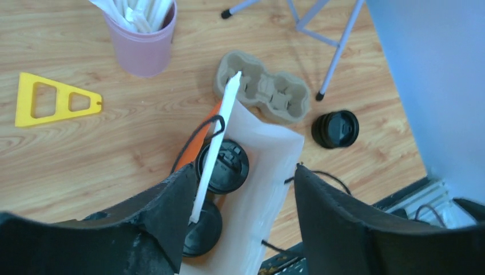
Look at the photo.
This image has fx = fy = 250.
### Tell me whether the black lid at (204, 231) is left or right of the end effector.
left

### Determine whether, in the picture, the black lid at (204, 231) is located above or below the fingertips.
below

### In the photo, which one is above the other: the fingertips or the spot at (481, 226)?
the fingertips

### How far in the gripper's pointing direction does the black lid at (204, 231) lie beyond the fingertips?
about 4.8 cm

